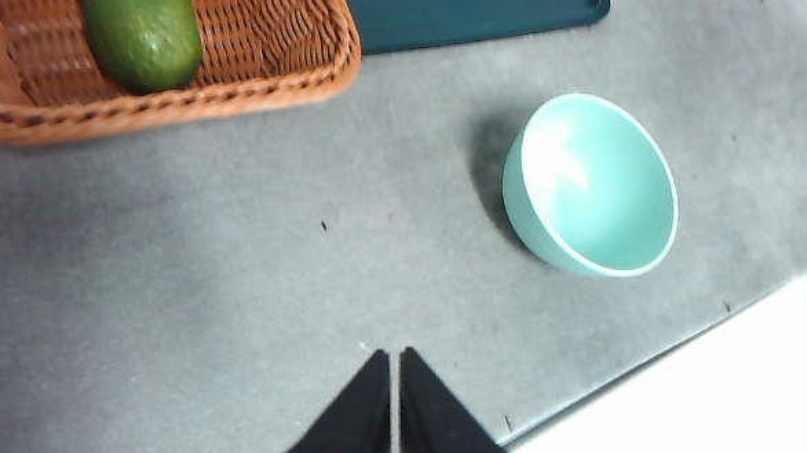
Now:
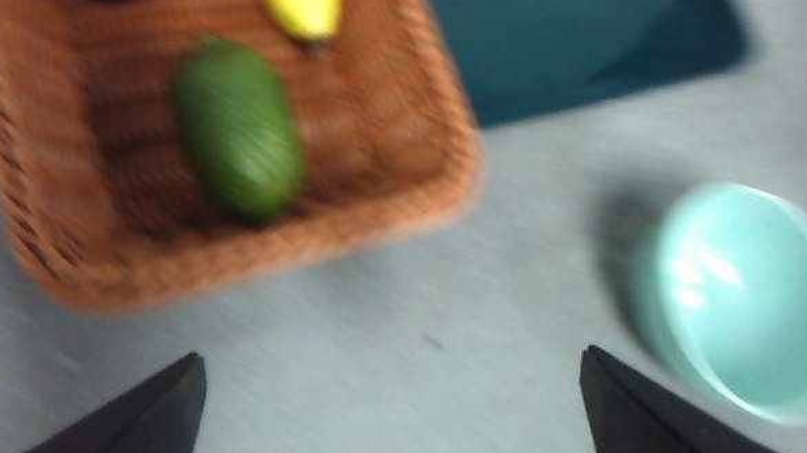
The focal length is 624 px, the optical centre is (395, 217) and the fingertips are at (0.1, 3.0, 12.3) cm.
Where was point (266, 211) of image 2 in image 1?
[165, 85]
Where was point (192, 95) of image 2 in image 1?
out of view
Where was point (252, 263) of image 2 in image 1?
[146, 112]
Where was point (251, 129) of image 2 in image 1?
[154, 6]
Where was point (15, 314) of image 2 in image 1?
out of view
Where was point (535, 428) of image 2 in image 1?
[413, 298]
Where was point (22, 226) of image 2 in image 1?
out of view
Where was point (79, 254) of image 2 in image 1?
out of view
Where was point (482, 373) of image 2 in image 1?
[369, 253]
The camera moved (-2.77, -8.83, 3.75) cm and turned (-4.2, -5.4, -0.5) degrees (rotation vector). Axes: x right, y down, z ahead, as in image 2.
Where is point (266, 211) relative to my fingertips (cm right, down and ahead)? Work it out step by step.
Match in image 1: (165, 85)
Lens distortion: small
Without the rotation = (165, 85) rotated by (4.2, 5.4, 0.5) degrees = (228, 39)
Disparity in y = 39 - 211 = -172 px
Pixels from centre = 39 - 217 = -178 px
Depth = (focal length × move down - pixels from centre × move ahead) / disparity = (624 × (-8.83) - (-178) × 3.75) / (-172) = (-5509.92 - (-667.5)) / (-172) = -4842.42 / (-172) = 28.2 cm
Right of the camera = (x - centre x) × depth / focal length = (266 - 395) × 28.2 / 624 = -5.8 cm
Down from the camera = (y - centre y) × depth / focal length = (211 - 217) × 28.2 / 624 = -0.3 cm
Offset = (right, down, depth) - fingertips = (-5.8, -0.3, 28.2) - (0.1, 3.0, 12.3) = (-5.9, -3.3, 15.9) cm
If I closed now, would that point be between the fingertips? no
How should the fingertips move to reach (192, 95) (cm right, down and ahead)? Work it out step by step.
Match in image 1: out of view, so can't triangulate
Depth ≈ 26.8 cm
Right of the camera = (x - centre x) × depth / focal length = (192 - 395) × 26.8 / 624 = -8.7 cm
Down from the camera = (y - centre y) × depth / focal length = (95 - 217) × 26.8 / 624 = -5.2 cm
Offset = (right, down, depth) - fingertips = (-8.7, -5.2, 26.8) - (0.1, 3.0, 12.3) = (-8.8, -8.2, 14.5) cm
If I closed now, would that point be between the fingertips? no
